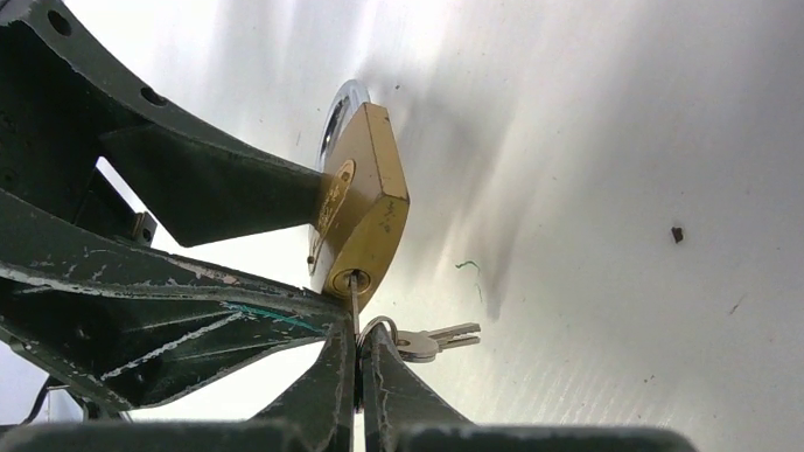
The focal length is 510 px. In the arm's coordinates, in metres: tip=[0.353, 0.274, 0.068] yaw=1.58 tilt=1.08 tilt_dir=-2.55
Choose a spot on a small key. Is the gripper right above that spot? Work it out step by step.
Small key: at (418, 347)
Where the gripper would land: (476, 310)
Offset right in the image ≈ 0.007 m (measured parallel to the ground, though from here the point appears left of the landing spot)
Offset up in the image ≈ -0.006 m
Image right, in the arm's axes = (cos(yaw), sin(yaw)) = (cos(1.58), sin(1.58)) = (-0.009, 1.000)
Image up, in the arm's axes = (-sin(yaw), cos(yaw)) = (-1.000, -0.009)
Move = offset right × image right + offset up × image up = 0.007 × (-0.009, 1.000) + (-0.006) × (-1.000, -0.009) = (0.006, 0.007) m
Target = tip + move = (0.353, 0.274) + (0.006, 0.007) = (0.359, 0.281) m
Length of the move = √(0.006² + 0.007²) = 0.009 m
Lined up (within 0.02 m)? 0.009 < 0.02, so yes
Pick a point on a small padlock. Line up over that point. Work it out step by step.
Small padlock: at (363, 202)
Where the gripper would land: (476, 310)
Offset right in the image ≈ 0.000 m
Offset up in the image ≈ 0.038 m
Image right, in the arm's axes = (cos(yaw), sin(yaw)) = (cos(1.58), sin(1.58)) = (-0.009, 1.000)
Image up, in the arm's axes = (-sin(yaw), cos(yaw)) = (-1.000, -0.009)
Move = offset right × image right + offset up × image up = 0.000 × (-0.009, 1.000) + 0.038 × (-1.000, -0.009) = (-0.038, 0.000) m
Target = tip + move = (0.353, 0.274) + (-0.038, 0.000) = (0.315, 0.274) m
Length of the move = √((-0.038)² + 0.000²) = 0.038 m
Lined up before moving (within 0.02 m)? 0.038 ≥ 0.02, so no
